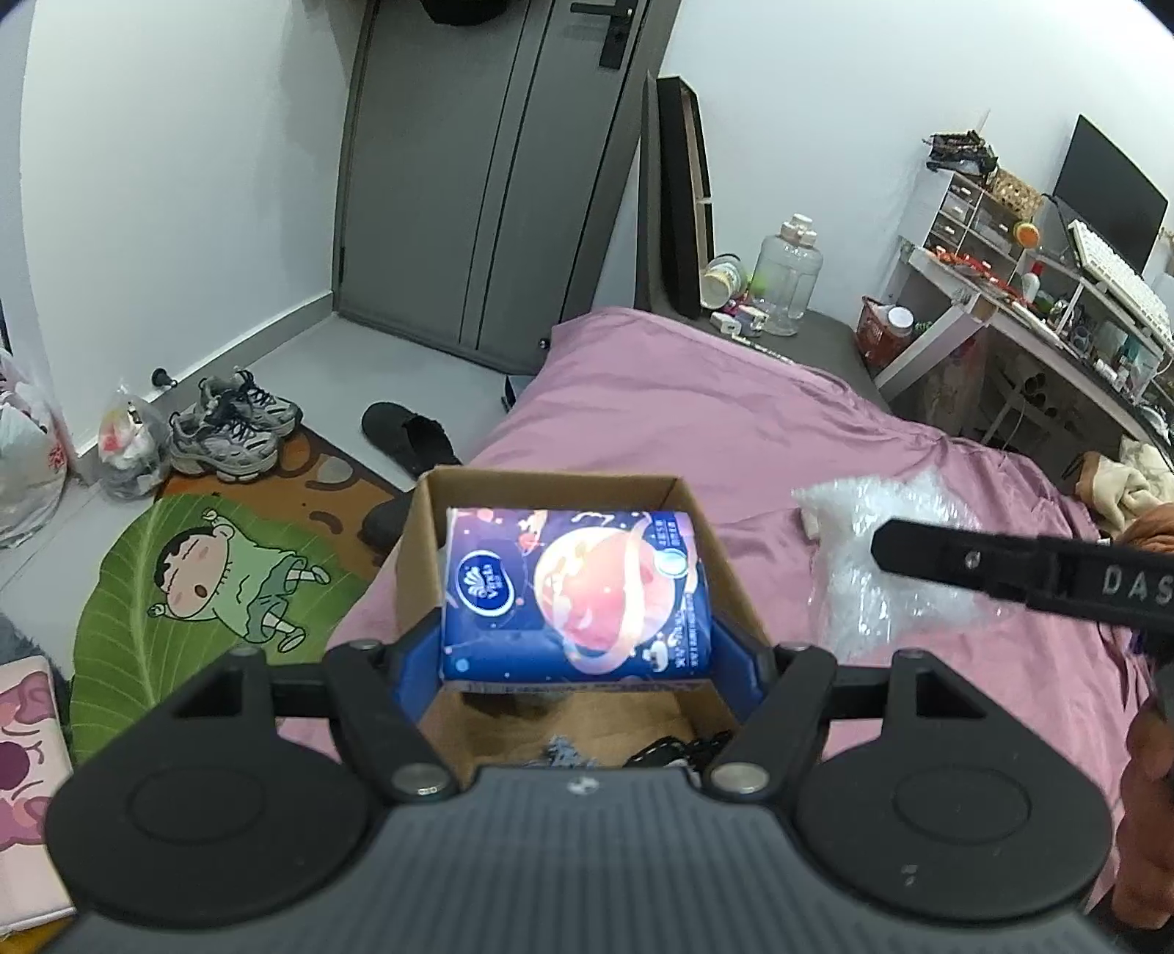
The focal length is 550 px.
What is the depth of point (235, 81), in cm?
73.3
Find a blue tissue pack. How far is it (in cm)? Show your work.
Location: (552, 597)
Opposite edges: (445, 599), (709, 603)
Size in pixels = sqrt((709 - 445)^2 + (603 - 599)^2) = 264 px
Real size ≈ 6.5 cm
Depth = focal length * real size / size in pixels = 550 * 6.5 / 264 = 13.5 cm
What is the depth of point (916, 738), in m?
0.060
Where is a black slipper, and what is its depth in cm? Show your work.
Location: (405, 435)
Opposite edges: (393, 460), (428, 418)
Size in pixels = sqrt((428 - 393)^2 + (460 - 418)^2) = 55 px
Real size ≈ 11.3 cm
Depth = focal length * real size / size in pixels = 550 * 11.3 / 55 = 113.0 cm
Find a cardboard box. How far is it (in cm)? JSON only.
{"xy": [609, 726], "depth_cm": 29.8}
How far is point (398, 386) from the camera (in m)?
1.312
